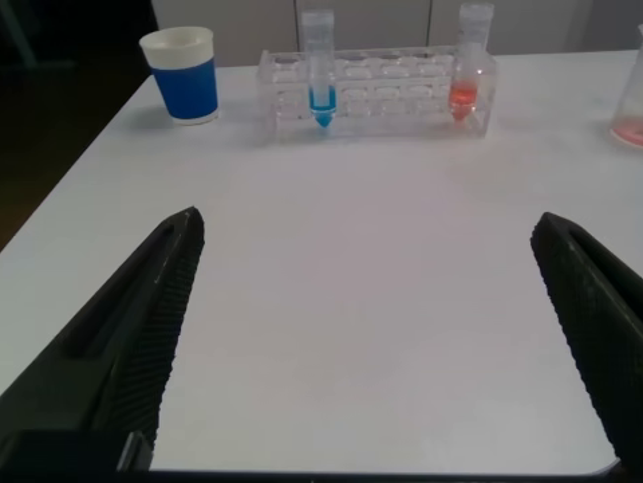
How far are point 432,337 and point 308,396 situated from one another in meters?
0.09

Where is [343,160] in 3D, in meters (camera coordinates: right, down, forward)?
(0.022, -0.081, 0.433)

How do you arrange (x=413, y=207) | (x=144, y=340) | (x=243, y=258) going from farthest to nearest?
(x=413, y=207), (x=243, y=258), (x=144, y=340)

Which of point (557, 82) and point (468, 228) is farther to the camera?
point (557, 82)

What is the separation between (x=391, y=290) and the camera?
0.30 meters

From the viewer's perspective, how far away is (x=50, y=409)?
0.216 ft

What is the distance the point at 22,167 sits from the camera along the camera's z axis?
1965 millimetres

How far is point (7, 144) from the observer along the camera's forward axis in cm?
214.0

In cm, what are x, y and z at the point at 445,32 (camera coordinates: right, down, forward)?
(36.8, -61.8, 127.1)

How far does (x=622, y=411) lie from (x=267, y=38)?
134.2 cm

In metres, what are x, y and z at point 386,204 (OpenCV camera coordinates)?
(0.057, -0.032, 0.375)

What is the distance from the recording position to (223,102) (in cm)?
55.2

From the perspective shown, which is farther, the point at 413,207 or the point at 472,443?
the point at 413,207

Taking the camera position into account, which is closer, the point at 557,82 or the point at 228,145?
the point at 228,145

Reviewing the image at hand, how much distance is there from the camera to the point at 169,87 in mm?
474

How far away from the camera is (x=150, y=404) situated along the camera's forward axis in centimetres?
8.4

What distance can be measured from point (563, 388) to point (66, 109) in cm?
278.4

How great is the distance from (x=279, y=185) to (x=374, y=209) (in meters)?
0.09

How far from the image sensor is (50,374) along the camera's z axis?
0.234ft

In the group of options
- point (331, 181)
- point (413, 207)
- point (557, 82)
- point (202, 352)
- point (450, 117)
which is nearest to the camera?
point (202, 352)

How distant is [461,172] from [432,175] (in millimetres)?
29

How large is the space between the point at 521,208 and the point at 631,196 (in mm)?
99

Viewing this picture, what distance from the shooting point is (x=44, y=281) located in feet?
1.06
